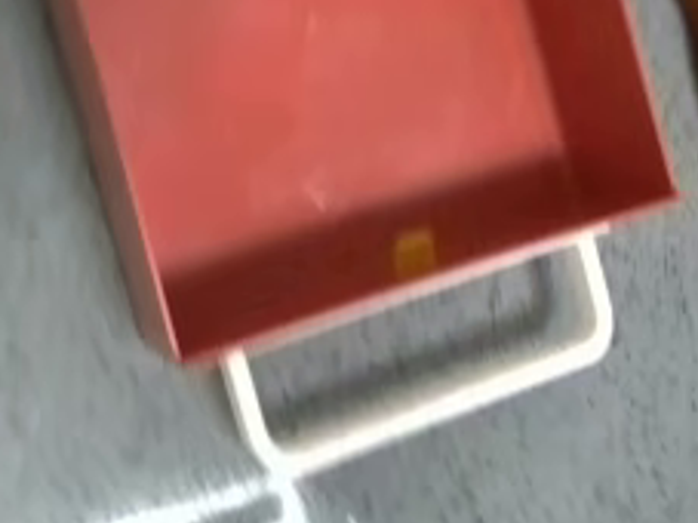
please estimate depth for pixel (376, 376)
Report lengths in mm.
389mm

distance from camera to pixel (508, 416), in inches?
16.1in

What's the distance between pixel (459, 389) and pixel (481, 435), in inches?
1.9in

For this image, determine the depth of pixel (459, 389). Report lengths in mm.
365mm

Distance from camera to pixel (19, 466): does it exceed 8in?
yes

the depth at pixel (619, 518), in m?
0.428m

